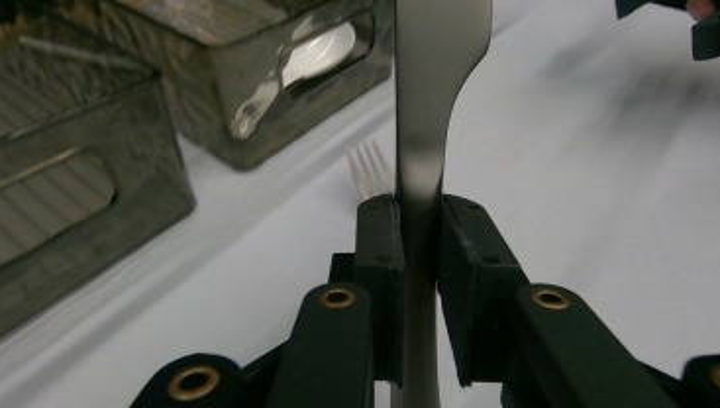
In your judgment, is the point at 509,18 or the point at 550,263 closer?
the point at 550,263

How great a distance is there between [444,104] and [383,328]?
0.170 ft

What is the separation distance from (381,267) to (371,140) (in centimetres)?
20.5

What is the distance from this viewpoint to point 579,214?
23.4cm

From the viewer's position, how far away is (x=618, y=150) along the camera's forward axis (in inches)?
10.80

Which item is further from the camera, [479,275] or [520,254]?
[520,254]

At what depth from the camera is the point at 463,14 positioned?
0.285ft

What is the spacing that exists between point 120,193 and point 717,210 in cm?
31.7

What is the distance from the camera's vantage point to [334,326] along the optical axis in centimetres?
6.2

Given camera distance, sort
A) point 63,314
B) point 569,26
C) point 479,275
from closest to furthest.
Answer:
point 479,275 → point 63,314 → point 569,26

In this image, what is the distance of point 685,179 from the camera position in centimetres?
25.7

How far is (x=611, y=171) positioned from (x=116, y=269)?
0.925 ft

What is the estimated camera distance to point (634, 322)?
0.19 metres

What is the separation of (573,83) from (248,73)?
10.13 inches

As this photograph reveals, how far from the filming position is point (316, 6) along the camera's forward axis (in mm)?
226

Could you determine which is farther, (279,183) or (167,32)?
(279,183)

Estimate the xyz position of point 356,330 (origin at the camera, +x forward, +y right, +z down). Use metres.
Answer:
(0.061, 0.000, 0.018)

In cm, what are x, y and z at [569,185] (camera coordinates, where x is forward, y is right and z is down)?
(25.0, 12.7, -1.1)

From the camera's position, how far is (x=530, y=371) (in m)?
0.07

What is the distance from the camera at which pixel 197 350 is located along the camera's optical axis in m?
0.18

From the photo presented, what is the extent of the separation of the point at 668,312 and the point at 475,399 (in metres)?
0.11

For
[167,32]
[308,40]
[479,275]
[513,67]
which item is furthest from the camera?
[513,67]

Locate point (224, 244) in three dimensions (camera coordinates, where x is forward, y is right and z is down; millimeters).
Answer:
(213, -67, 20)
